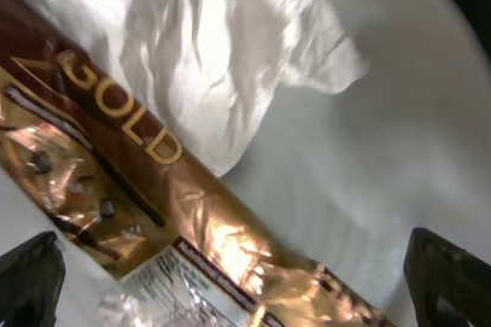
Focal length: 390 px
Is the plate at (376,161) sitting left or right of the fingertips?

Should be right.

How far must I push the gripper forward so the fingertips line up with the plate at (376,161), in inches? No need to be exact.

2 inches more.

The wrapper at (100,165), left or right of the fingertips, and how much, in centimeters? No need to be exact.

3 centimeters to the left, approximately.

